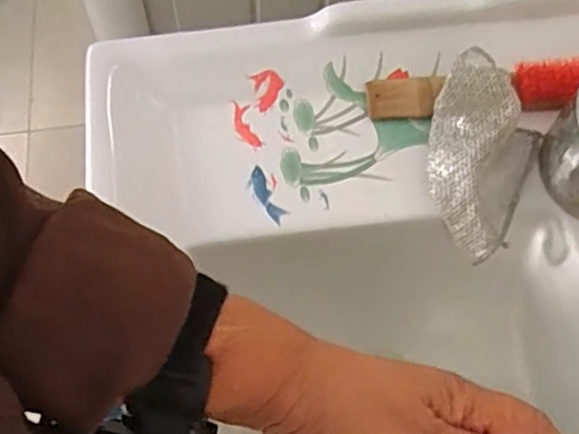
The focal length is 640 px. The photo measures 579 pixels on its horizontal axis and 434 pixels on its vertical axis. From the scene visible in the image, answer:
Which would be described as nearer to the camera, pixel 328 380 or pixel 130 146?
pixel 328 380

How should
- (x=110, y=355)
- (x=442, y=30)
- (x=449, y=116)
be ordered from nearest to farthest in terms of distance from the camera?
(x=110, y=355) < (x=449, y=116) < (x=442, y=30)

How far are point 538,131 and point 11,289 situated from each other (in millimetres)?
407

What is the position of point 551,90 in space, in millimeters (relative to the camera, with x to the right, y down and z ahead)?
(202, -98, 503)

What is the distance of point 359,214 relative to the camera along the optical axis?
0.480m

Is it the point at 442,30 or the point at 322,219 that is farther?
the point at 442,30

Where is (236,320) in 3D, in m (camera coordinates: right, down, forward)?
(-0.024, 0.047, 0.290)

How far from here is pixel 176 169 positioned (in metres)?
0.498

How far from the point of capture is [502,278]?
0.535m

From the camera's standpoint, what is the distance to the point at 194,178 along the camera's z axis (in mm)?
494

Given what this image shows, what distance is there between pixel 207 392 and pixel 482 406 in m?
0.122

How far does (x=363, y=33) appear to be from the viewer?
1.717 ft

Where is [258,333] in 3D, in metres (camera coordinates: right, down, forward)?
(-0.014, 0.052, 0.288)

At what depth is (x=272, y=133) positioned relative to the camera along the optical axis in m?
0.506

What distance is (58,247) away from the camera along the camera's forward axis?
266mm

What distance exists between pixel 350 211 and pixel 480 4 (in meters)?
0.205

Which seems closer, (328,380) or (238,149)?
(328,380)

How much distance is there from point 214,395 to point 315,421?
4.5 cm

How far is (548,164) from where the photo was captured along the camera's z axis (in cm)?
47.6

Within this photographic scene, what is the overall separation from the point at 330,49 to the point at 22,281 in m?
0.341

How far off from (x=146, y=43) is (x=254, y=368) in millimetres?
343

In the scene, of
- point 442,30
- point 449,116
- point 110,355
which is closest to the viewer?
point 110,355

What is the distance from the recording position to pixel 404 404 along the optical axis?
0.275 metres
